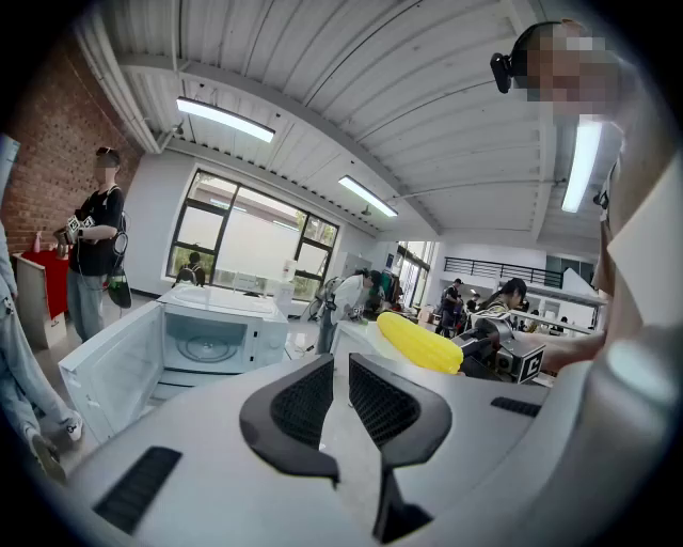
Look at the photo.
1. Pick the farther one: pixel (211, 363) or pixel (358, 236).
Pixel (358, 236) is farther.
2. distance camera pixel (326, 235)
Roughly 415 cm from the viewpoint.
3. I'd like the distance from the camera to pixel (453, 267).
About 648 cm.
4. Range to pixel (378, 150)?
The camera is 172 cm from pixel (378, 150).
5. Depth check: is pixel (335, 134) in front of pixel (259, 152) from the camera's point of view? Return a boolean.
True
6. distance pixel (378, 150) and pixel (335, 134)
That's roughly 58 cm.
